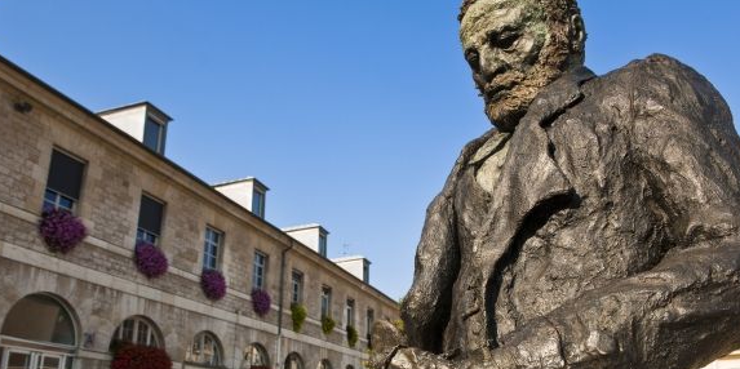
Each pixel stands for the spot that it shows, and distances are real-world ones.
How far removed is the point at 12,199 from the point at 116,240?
3.65 metres

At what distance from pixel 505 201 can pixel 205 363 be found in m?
21.6

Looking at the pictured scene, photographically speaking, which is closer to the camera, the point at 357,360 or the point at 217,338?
the point at 217,338

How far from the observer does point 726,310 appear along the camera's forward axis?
1.40m

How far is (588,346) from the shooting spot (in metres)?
1.37

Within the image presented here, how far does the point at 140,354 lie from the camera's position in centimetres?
1813

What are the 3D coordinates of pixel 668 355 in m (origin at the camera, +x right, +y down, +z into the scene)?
(0.62, 0.36, 1.40)

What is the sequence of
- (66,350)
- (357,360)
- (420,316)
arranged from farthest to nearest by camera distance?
(357,360) > (66,350) > (420,316)

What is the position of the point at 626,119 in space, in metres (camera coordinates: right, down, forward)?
(0.69, -0.18, 1.81)

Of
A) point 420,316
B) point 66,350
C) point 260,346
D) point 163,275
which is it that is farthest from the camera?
point 260,346

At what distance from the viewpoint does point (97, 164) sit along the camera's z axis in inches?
706

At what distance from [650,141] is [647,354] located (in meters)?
0.59

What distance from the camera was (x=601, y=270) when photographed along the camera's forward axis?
5.63ft

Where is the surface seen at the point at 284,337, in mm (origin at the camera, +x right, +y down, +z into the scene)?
(-3422, 6155, 27315)

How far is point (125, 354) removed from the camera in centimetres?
1765

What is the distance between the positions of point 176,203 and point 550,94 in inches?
798

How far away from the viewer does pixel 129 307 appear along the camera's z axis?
1844 cm

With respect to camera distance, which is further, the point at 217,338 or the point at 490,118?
the point at 217,338

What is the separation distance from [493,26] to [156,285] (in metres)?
19.0

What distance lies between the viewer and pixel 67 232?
16180 mm

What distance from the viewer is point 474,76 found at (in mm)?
2340

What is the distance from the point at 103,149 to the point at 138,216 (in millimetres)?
2293

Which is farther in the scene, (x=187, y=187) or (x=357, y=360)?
(x=357, y=360)
